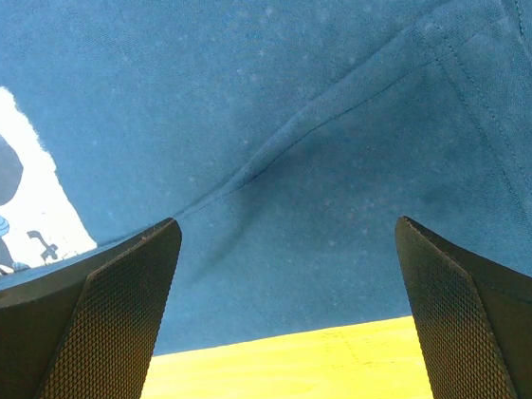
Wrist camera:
Prompt: From this vantage point, how far off is the blue cloth at pixel (282, 99) (millimeters)?
Response: The range from the camera to the blue cloth at pixel (282, 99) is 167 mm.

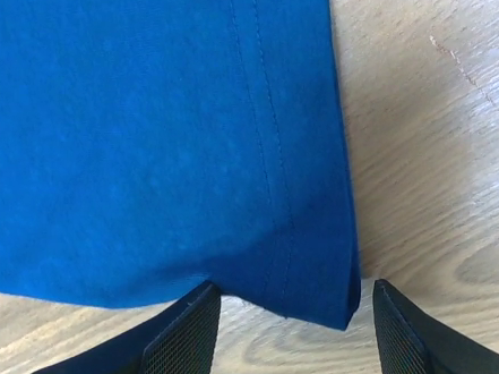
Prompt: From this vantage point, how far off is the blue cloth at pixel (146, 130) (millimeters)?
Response: The range from the camera to the blue cloth at pixel (146, 130) is 140 mm.

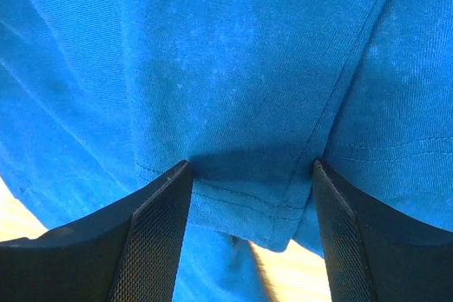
Prompt: From this vantage point, how far off is the blue cloth at pixel (249, 47) (millimeters)?
Response: The range from the camera to the blue cloth at pixel (249, 47) is 123 mm.

